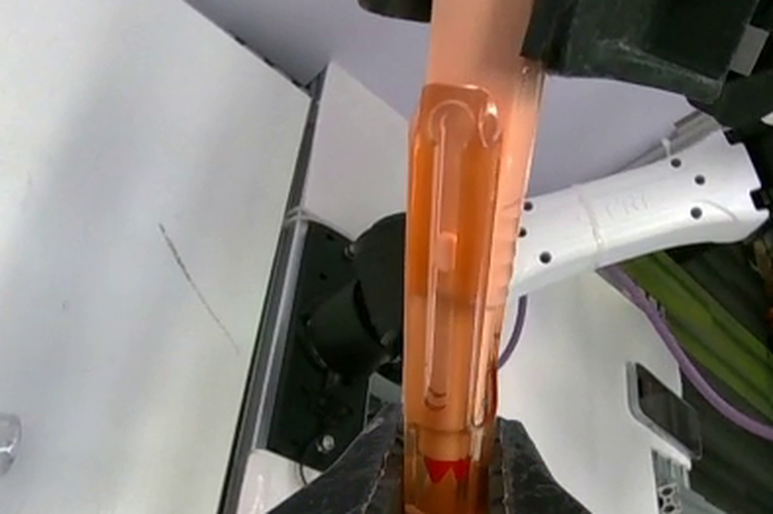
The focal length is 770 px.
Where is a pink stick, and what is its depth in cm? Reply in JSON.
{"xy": [469, 218], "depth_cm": 9.5}
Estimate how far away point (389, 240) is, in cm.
47.5
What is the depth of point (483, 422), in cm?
11.5
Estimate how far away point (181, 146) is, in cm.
54.8
